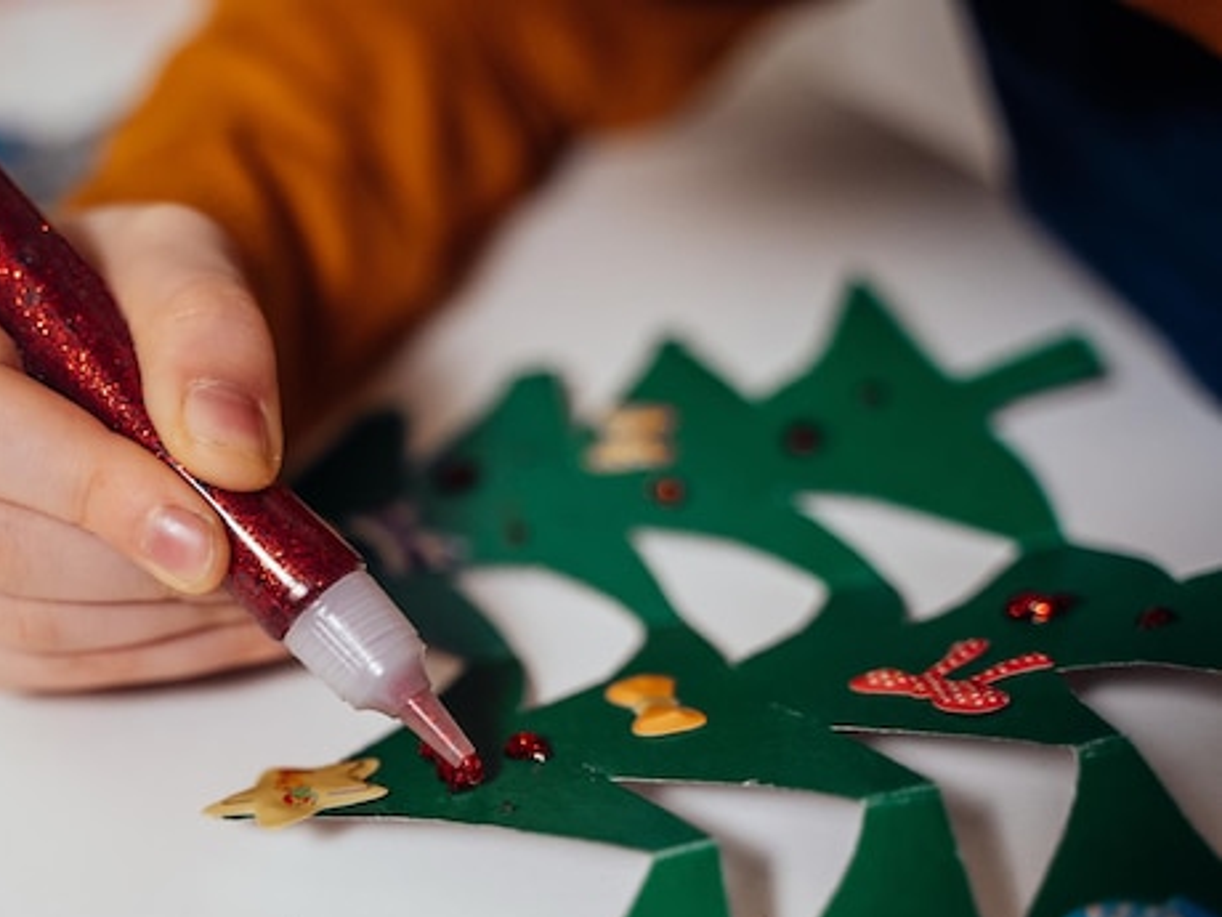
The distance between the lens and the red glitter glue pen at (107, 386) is 30.7 cm.
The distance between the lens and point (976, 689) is 30.6 cm.
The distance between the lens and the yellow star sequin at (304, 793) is 30.6 cm.
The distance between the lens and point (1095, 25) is 39.6 cm.
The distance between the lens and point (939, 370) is 39.3 cm.
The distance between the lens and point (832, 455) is 37.3 cm.
